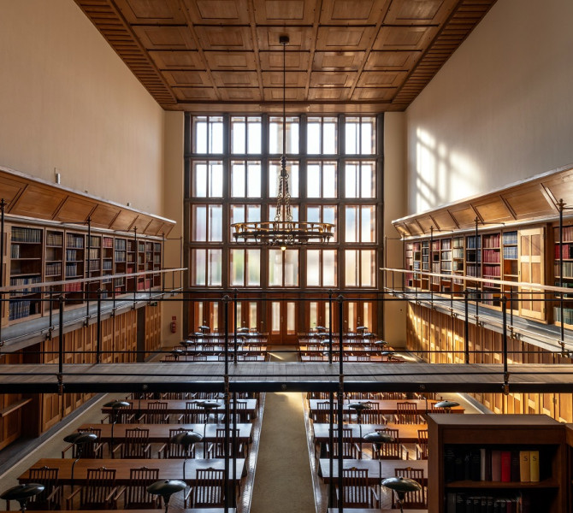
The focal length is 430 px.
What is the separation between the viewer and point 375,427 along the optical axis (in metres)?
6.53

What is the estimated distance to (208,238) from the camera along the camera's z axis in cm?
1416

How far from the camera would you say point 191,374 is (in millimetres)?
4395

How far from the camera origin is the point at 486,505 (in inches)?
147

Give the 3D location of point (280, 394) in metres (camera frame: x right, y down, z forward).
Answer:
(-0.13, 3.13, 9.74)

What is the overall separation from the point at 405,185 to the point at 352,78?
4006mm

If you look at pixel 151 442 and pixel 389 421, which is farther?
pixel 389 421

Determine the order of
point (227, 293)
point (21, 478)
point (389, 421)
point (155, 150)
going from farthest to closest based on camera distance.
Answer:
point (155, 150) > point (389, 421) > point (21, 478) > point (227, 293)

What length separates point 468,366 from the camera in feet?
15.2

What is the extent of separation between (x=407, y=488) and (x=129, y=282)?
29.1ft

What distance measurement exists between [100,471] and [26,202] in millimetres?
3772

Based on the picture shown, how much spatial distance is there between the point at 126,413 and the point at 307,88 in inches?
381

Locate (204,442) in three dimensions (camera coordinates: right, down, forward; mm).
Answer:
(-1111, 2531, 5859)

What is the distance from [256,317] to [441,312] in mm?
6144

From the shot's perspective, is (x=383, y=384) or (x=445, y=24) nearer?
(x=383, y=384)

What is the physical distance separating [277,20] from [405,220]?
6.13 m

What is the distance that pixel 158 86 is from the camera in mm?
12289

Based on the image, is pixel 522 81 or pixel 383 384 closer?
pixel 383 384

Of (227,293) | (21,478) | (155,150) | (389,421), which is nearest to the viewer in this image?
(227,293)

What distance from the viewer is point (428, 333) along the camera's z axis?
1205cm

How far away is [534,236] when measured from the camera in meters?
6.69

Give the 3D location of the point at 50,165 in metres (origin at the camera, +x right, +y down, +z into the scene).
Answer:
(-4.00, -1.55, 7.31)

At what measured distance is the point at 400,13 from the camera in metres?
8.71
